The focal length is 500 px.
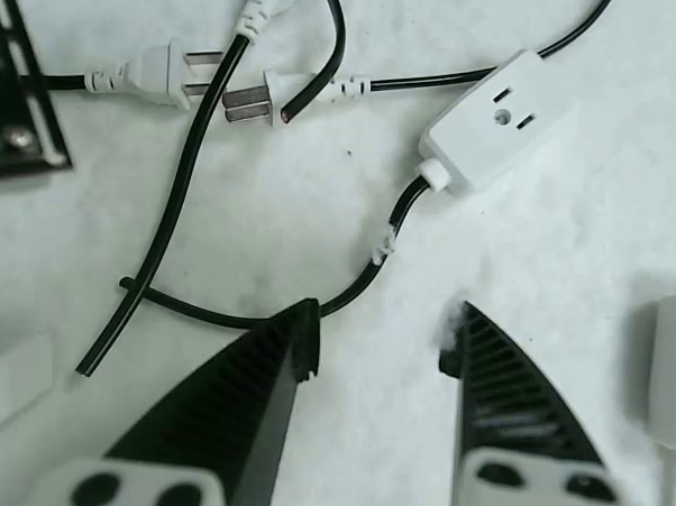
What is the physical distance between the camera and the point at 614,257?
18.0 centimetres

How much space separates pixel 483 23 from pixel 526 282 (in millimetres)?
105

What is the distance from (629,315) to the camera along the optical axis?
0.575 ft

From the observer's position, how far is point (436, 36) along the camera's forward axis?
200 mm

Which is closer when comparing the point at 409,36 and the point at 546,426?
the point at 546,426

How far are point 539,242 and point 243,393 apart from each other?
12.6 centimetres

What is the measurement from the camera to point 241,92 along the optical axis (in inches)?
7.09

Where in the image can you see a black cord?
(366, 269)

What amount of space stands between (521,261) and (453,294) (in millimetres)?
28

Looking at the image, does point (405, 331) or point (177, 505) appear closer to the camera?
point (177, 505)

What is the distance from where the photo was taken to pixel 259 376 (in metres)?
0.107

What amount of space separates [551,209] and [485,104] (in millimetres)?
46

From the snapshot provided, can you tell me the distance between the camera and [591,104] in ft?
0.631

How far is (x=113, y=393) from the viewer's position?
0.568 feet

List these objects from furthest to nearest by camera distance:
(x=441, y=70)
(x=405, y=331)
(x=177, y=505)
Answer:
(x=441, y=70) > (x=405, y=331) > (x=177, y=505)

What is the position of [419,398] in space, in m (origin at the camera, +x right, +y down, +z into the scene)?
(0.028, 0.049, 0.171)

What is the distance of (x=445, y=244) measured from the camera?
7.16 inches

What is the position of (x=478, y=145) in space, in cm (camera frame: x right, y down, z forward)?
(4.8, -3.6, 17.0)
